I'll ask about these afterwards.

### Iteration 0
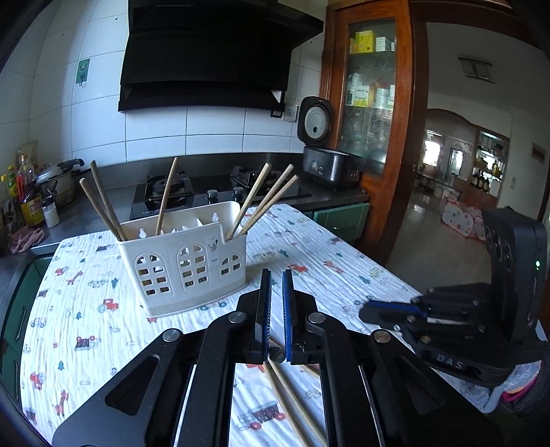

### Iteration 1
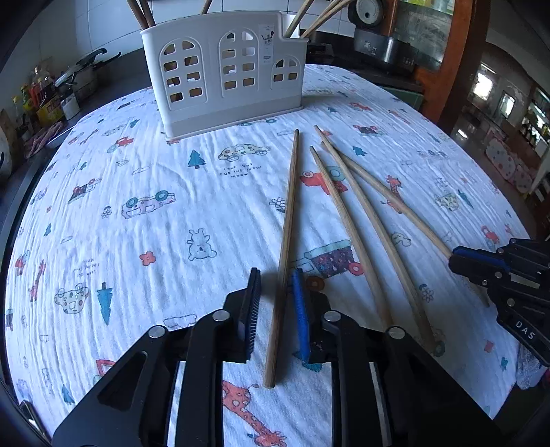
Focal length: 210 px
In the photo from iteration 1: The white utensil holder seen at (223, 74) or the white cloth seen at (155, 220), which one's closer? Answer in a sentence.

Pretty sure it's the white cloth.


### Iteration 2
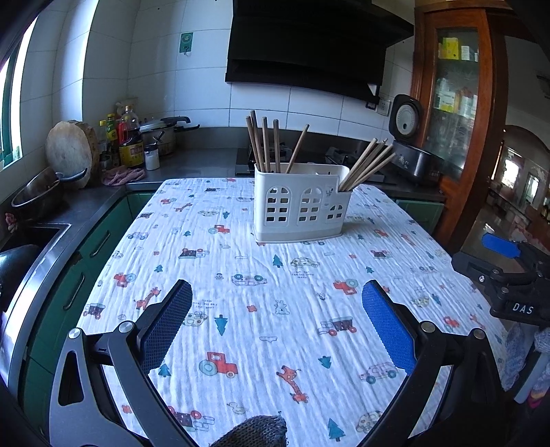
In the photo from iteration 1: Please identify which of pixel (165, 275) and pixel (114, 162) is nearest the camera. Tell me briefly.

Pixel (165, 275).

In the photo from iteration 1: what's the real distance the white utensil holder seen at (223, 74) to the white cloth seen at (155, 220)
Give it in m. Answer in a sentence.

It's about 0.169 m.

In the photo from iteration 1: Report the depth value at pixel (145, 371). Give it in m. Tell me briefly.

About 0.042 m from the camera.

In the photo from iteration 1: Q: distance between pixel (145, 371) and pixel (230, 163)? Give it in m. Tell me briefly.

Estimated: 0.183 m.

